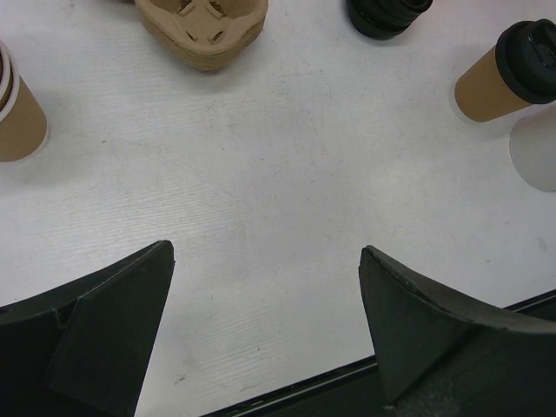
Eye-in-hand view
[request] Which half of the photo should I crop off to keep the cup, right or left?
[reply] Left
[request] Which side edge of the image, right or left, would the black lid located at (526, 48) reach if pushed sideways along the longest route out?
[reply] Left
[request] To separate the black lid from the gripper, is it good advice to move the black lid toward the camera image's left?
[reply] No
